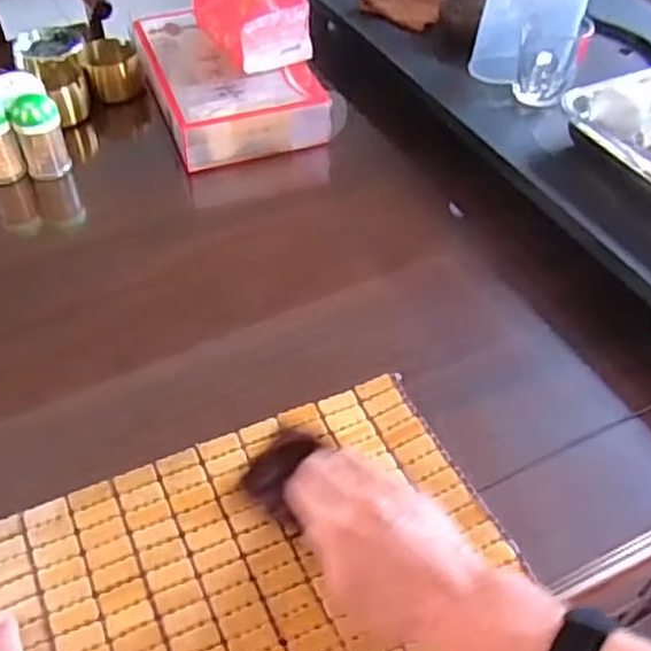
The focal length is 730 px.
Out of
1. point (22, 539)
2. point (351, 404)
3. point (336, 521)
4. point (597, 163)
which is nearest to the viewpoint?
point (336, 521)

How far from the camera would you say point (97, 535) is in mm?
514

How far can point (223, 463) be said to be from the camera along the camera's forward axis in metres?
0.56

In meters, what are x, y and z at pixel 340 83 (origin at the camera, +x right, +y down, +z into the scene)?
(0.020, -0.346, 1.055)

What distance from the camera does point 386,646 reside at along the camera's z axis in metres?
0.46

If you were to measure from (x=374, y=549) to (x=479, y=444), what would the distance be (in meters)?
0.18

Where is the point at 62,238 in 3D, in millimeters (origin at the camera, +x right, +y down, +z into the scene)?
(-319, -106, 873)

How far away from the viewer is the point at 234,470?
21.68 inches

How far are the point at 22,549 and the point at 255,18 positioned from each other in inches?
23.35

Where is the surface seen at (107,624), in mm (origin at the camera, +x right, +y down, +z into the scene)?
(-144, 197, 473)

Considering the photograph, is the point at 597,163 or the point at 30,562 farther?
the point at 597,163

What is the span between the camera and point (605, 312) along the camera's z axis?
2.366ft

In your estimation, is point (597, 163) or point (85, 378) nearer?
point (85, 378)

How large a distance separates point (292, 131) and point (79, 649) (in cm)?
57.8

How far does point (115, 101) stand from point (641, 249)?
0.64 meters

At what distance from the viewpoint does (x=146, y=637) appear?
1.532ft

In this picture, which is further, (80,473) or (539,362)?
(539,362)

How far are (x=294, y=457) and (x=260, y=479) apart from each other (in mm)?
30

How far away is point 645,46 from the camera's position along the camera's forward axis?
0.89 metres

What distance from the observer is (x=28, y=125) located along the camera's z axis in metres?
0.76

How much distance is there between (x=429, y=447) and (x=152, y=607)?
0.23 m

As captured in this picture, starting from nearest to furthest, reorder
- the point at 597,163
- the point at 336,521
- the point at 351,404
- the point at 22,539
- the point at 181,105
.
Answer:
the point at 336,521
the point at 22,539
the point at 351,404
the point at 597,163
the point at 181,105

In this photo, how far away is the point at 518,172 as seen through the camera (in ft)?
2.38
